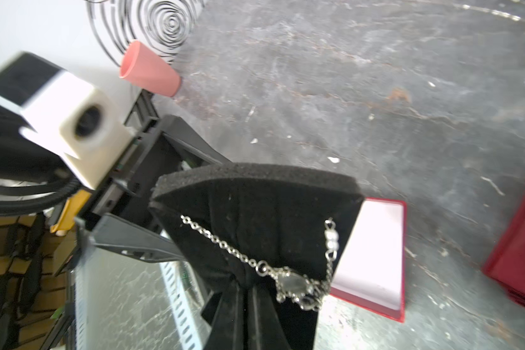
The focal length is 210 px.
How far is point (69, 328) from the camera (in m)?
0.556
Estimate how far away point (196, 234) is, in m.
0.078
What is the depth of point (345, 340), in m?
0.192
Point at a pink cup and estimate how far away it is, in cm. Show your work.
Pixel: (144, 68)
Opposite edges: (143, 88), (158, 56)
Size in the image = sqrt((158 - 143)^2 + (88 - 56)^2) = 35 px
True size: about 7.0 cm
Depth = focal length * true size / size in the image = 210 * 7.0 / 35 = 42.0 cm
